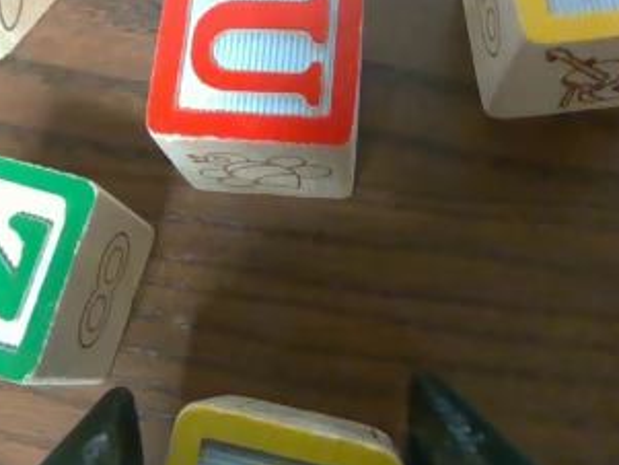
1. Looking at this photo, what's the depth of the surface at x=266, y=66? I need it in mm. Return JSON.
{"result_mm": 95}
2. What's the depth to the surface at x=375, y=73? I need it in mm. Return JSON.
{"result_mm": 127}
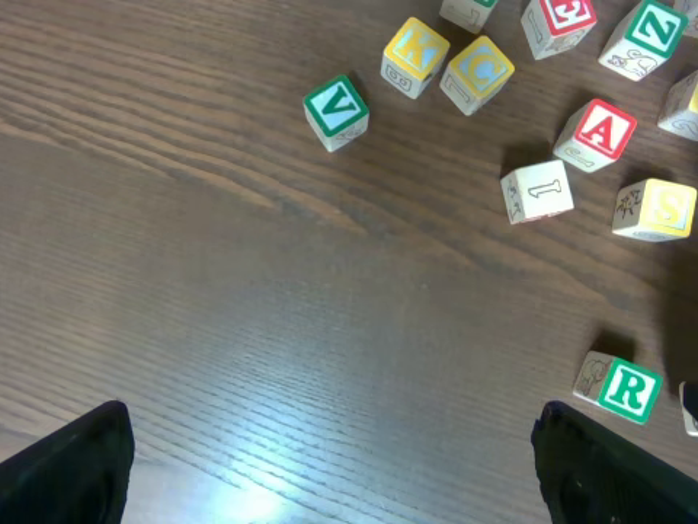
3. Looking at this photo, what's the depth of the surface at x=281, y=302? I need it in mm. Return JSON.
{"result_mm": 307}
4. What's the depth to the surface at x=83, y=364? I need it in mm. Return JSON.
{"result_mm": 304}
